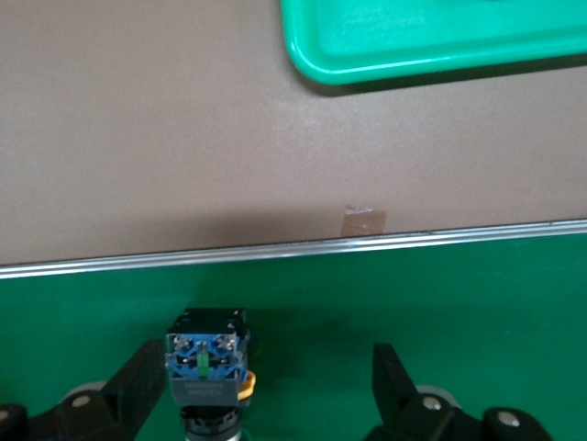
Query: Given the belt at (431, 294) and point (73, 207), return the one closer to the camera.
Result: belt at (431, 294)
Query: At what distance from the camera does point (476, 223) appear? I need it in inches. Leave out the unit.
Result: 9.8
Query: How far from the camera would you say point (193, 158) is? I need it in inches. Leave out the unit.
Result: 9.8
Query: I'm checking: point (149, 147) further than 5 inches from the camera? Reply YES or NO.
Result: YES
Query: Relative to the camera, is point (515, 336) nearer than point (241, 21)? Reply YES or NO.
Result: YES
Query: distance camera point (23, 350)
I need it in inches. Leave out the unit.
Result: 7.8
